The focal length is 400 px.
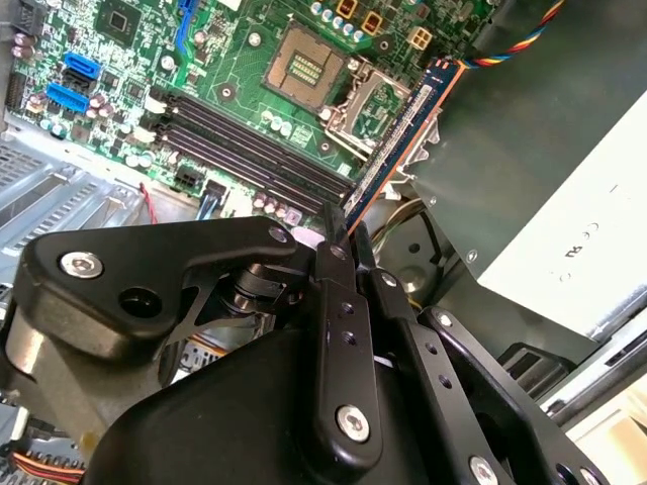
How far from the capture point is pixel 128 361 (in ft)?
0.213

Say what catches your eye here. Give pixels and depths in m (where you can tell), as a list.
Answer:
- motherboard [234, 88]: 0.258 m
- slim dark blue-black ram [399, 137]
- pale grey power-supply box [576, 203]: 0.158 m

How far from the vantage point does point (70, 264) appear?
0.217ft

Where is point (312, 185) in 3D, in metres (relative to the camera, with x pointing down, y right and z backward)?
(-0.041, -0.007, -0.290)

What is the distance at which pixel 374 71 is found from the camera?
0.255m

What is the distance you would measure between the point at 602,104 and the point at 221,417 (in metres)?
0.172

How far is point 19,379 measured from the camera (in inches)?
2.74

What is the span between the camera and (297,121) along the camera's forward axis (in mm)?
272

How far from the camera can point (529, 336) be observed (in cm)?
24.1

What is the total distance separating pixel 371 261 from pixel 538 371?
13.6 cm

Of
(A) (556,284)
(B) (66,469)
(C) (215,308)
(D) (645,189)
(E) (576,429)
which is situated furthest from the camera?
(B) (66,469)

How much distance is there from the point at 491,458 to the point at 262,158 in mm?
242

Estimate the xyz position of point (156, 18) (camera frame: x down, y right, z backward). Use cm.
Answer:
(-13.3, -9.9, -23.6)

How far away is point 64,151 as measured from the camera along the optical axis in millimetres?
280

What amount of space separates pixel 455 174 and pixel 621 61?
9.0 centimetres

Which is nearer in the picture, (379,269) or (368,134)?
(379,269)

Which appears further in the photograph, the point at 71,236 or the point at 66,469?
the point at 66,469

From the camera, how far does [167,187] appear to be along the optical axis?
299mm
